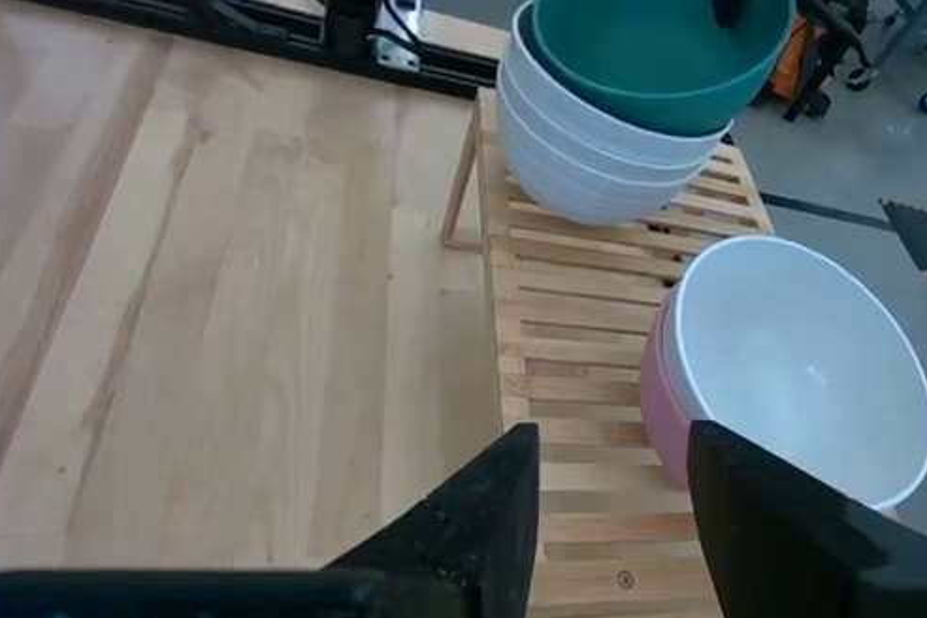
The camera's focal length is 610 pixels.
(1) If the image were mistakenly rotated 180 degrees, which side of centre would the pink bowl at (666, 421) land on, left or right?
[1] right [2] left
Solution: [2]
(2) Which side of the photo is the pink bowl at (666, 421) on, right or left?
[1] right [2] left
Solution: [1]
